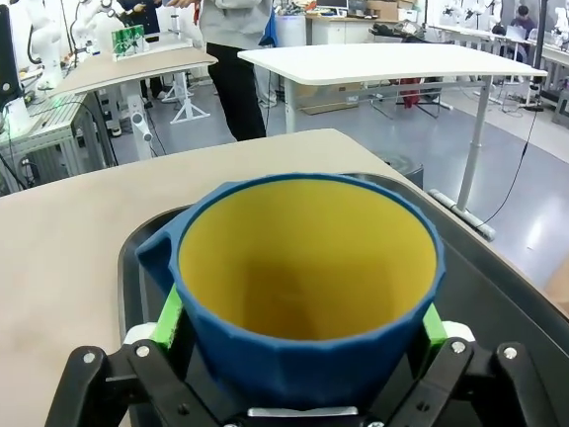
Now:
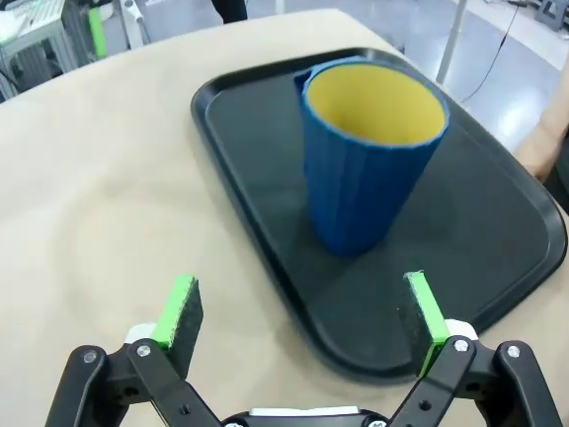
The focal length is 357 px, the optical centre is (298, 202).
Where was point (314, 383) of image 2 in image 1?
out of view
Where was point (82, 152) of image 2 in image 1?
[12, 284]
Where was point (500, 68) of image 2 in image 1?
[523, 180]
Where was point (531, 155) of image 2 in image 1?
[568, 289]
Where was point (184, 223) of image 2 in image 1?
hidden
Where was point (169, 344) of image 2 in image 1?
on the gripper
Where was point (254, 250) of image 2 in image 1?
out of view
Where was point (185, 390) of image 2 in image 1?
on the gripper
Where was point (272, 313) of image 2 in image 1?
out of view
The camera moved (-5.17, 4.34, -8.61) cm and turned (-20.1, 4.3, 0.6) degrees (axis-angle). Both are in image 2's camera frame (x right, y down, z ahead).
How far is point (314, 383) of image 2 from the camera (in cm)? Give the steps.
In image 1: out of view, so can't triangulate
Depth ~ 20.4 cm
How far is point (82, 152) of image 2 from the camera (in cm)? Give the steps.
In image 1: (12, 284)
Lens distortion: too large to triangulate
Depth ~ 31.7 cm
